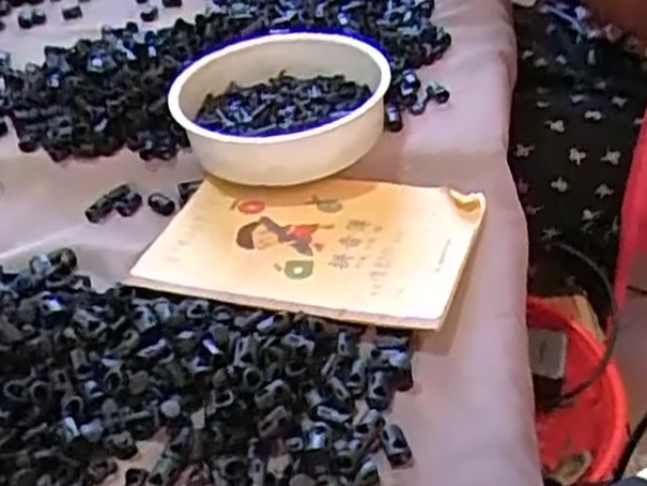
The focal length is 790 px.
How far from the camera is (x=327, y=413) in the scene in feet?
1.387

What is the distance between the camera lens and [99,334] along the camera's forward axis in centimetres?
47.7

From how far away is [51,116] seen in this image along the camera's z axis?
0.653m

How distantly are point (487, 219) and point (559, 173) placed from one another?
284 millimetres

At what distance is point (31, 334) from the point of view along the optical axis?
1.550ft

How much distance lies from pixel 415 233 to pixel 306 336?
12.7 cm

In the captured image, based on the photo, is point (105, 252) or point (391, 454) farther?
point (105, 252)

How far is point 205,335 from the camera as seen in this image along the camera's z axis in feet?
1.511

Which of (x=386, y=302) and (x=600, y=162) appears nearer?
(x=386, y=302)

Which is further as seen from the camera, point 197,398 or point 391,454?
point 197,398

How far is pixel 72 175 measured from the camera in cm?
63.8

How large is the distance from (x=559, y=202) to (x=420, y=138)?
0.835 feet

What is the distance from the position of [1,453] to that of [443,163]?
0.350 meters

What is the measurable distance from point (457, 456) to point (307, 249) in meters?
0.187

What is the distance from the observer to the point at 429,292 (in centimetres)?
48.0

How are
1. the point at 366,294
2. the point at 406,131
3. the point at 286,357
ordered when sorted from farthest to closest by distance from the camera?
the point at 406,131, the point at 366,294, the point at 286,357

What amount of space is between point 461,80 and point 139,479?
42.8 cm

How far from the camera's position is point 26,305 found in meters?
0.491

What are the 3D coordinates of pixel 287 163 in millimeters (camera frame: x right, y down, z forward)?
(-25, -56, 570)

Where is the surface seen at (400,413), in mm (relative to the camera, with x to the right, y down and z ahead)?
(42, 94, 429)

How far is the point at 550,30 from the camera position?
3.137 ft

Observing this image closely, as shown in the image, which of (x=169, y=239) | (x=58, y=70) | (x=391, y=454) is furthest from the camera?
(x=58, y=70)

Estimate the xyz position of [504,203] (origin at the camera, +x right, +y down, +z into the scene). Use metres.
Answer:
(0.131, -0.028, 0.566)
